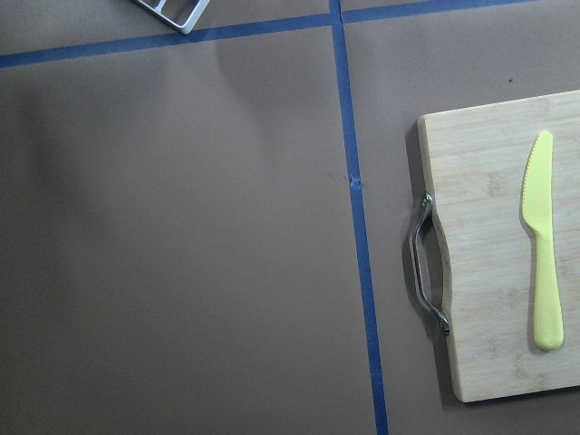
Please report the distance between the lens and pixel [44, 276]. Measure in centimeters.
36 centimeters

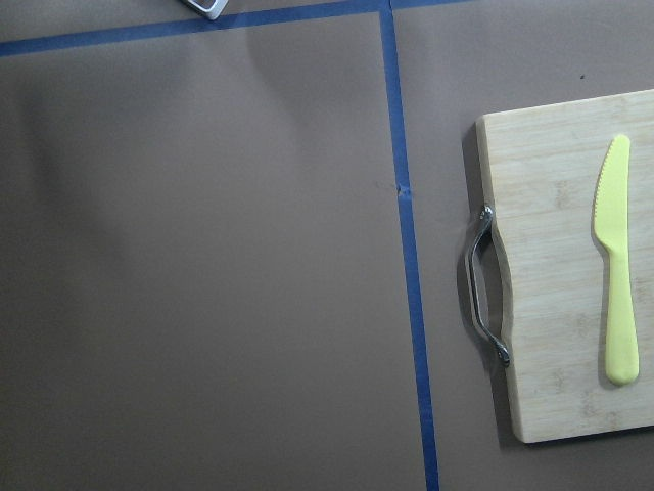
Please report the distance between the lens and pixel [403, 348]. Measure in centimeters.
35 centimeters

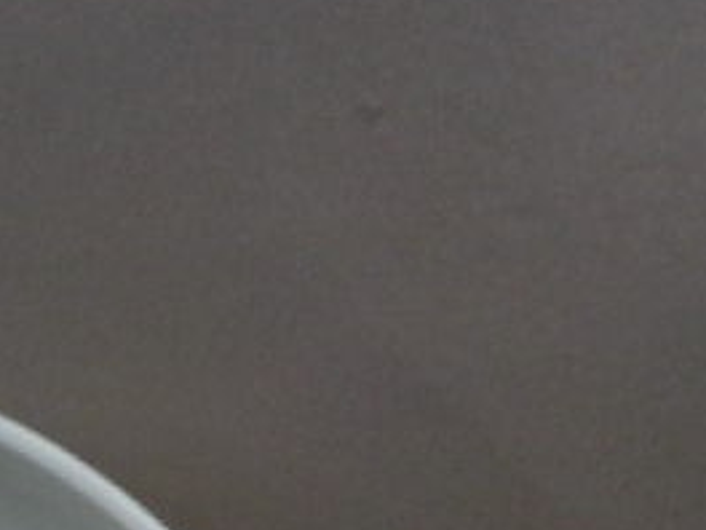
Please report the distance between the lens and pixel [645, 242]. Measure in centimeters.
18 centimeters

